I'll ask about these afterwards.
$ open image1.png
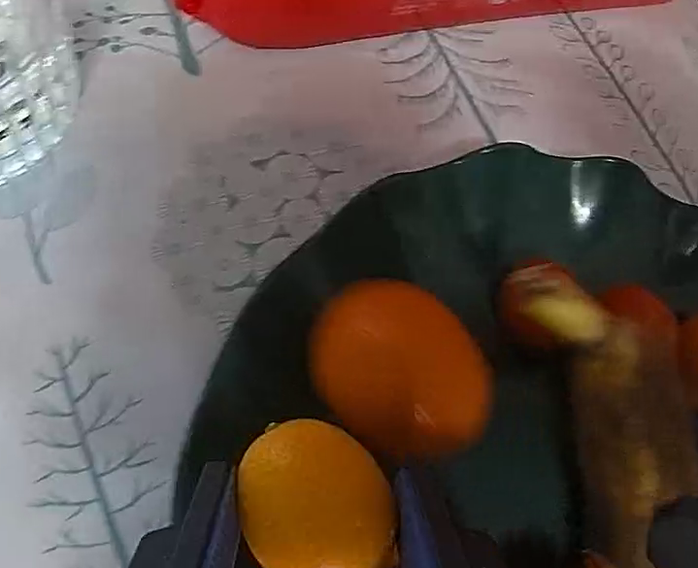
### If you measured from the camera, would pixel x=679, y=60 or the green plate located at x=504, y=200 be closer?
the green plate located at x=504, y=200

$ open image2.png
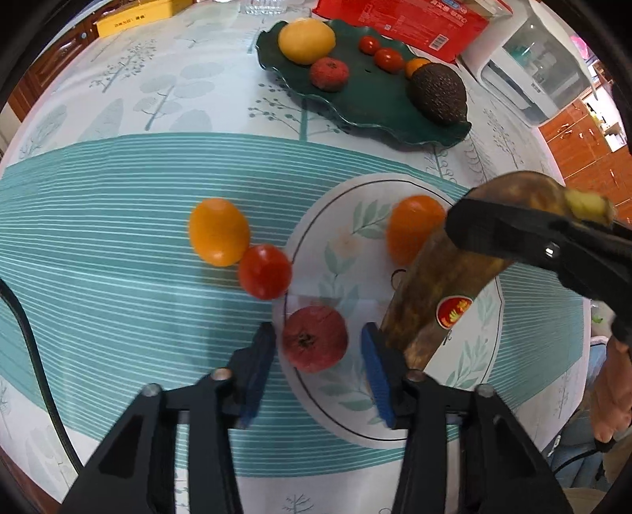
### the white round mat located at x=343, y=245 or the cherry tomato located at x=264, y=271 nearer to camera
the cherry tomato

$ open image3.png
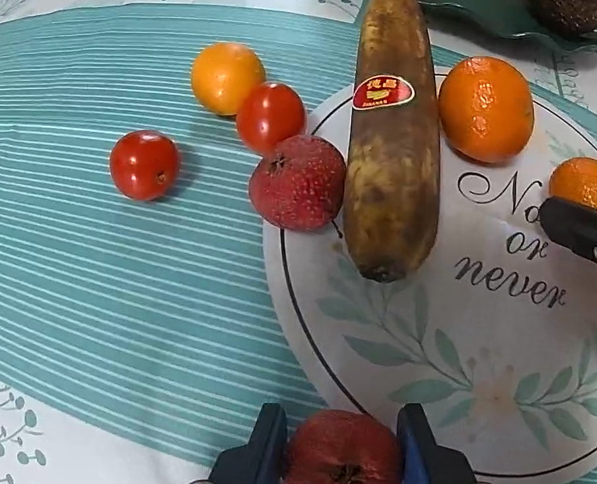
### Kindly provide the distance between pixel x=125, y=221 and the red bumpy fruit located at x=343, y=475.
about 12.3 cm

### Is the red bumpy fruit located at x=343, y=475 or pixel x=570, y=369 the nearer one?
the red bumpy fruit located at x=343, y=475

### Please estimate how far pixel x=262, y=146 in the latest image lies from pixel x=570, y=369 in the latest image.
about 15.2 cm

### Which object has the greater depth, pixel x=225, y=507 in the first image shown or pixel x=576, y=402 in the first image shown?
pixel x=576, y=402 in the first image shown

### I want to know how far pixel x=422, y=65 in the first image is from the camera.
about 23.1 cm

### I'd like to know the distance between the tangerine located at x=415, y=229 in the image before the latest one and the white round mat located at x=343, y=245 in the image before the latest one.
about 4.6 cm

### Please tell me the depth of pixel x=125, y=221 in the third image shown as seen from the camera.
about 15.4 cm

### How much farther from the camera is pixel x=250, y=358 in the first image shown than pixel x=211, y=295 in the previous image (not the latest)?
2.2 cm

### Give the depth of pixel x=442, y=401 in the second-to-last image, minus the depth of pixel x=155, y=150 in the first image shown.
-13.5 cm

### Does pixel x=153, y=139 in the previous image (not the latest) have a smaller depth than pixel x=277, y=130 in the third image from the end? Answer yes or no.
yes

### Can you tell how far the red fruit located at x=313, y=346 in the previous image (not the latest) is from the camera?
about 11.6 cm

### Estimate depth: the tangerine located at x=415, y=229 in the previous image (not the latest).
about 12.6 cm

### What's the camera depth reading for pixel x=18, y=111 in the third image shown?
about 18.6 cm

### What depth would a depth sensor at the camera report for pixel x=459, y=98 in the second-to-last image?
about 16.2 cm

